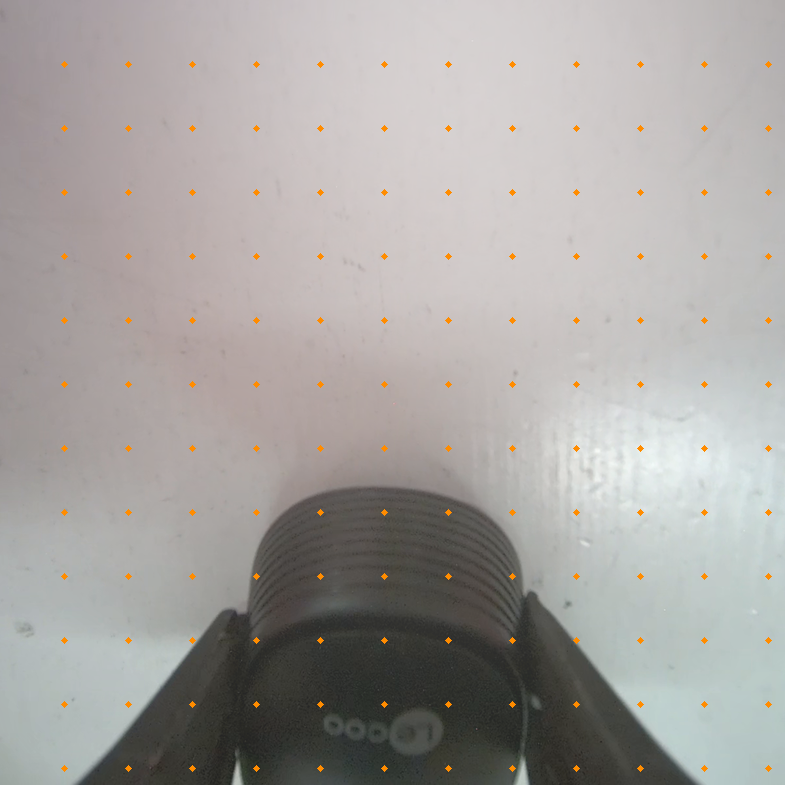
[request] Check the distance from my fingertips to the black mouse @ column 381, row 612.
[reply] The black mouse @ column 381, row 612 is located 2.2 centimetres from the end effector's fingertips.
